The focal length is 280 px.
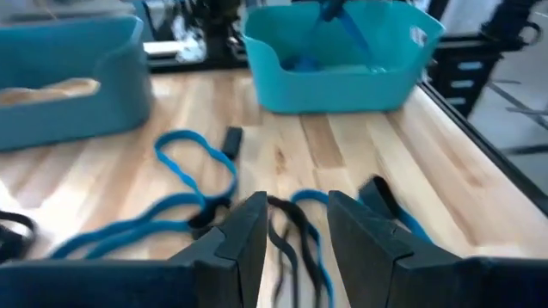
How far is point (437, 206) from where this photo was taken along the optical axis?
0.297 metres

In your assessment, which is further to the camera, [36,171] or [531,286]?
[36,171]

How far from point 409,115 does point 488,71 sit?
0.343 metres

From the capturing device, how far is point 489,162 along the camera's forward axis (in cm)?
34.4

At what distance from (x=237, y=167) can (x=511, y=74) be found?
296.2 centimetres

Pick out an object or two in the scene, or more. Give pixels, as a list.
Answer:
- long blue band (196, 175)
- black band (302, 229)

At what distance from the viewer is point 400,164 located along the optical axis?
34.6 centimetres

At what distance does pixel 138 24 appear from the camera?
0.423 metres

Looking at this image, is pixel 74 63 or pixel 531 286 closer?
pixel 531 286

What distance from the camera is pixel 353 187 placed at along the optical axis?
321 millimetres

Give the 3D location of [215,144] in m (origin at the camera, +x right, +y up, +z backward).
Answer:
(-0.082, 0.013, -0.391)

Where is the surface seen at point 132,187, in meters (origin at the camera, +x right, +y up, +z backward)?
(-0.170, -0.041, -0.334)

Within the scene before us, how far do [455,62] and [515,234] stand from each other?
17.52 inches

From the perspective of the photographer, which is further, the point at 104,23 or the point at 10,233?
the point at 104,23

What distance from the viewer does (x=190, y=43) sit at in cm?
63.1

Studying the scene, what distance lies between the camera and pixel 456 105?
0.656 m

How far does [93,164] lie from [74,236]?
113 mm

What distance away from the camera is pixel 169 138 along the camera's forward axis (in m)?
0.399
